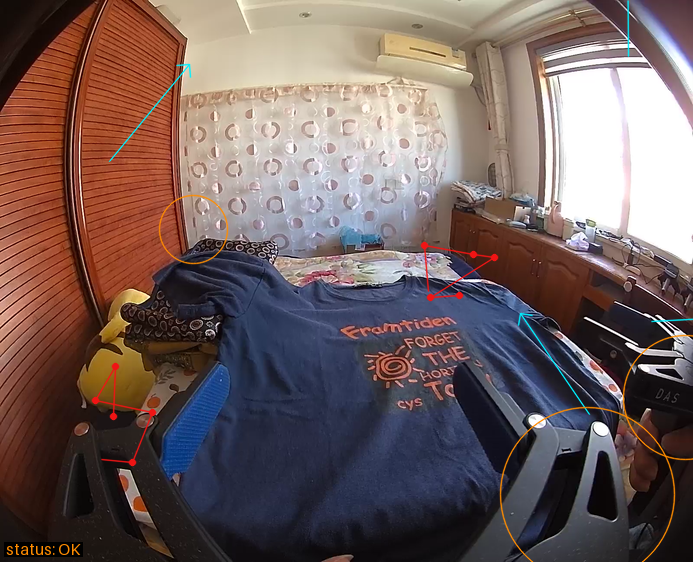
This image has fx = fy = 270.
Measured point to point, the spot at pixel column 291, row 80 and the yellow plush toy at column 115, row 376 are 2.254 meters apart.
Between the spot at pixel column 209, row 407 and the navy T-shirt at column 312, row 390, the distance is 0.221 meters.
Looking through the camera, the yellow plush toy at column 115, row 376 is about 0.432 meters away.
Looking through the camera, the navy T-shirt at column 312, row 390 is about 0.299 meters away.
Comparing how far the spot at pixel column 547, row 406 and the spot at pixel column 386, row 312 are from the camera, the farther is the spot at pixel column 386, row 312.
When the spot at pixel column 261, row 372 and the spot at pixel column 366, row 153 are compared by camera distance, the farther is the spot at pixel column 366, row 153.
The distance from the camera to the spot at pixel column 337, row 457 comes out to 0.218 meters.
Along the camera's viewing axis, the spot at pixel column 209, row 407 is 0.090 meters out.
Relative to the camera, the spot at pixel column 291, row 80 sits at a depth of 1.645 meters.
